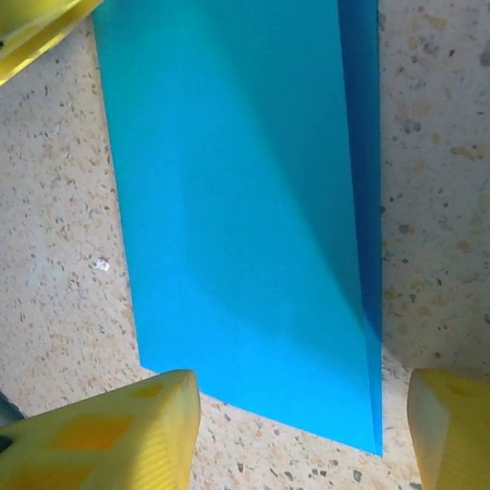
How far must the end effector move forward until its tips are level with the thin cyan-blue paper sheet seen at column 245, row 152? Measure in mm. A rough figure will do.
43
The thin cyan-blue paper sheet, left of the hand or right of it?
left
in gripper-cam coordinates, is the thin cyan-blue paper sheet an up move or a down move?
up
